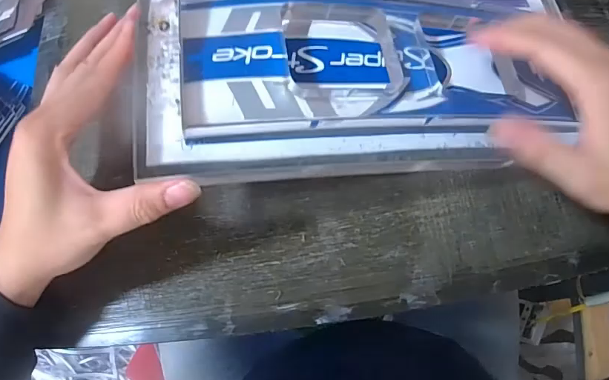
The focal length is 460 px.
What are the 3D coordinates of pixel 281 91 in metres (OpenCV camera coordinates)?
(-0.012, -0.054, 0.246)

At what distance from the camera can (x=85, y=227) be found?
205 millimetres

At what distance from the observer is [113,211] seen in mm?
205

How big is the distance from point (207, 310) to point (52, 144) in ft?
0.454

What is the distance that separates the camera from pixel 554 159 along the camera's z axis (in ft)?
0.695

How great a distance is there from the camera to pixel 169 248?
287mm

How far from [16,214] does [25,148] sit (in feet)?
0.117

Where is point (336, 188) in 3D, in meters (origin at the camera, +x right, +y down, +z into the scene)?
(0.021, -0.001, 0.296)

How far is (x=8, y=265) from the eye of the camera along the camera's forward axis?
8.11 inches

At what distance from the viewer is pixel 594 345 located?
56.1 centimetres

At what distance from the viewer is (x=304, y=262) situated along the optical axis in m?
0.281

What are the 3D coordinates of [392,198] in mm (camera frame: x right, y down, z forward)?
(57, 5, 292)

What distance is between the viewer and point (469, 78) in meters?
0.289

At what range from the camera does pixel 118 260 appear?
11.16 inches
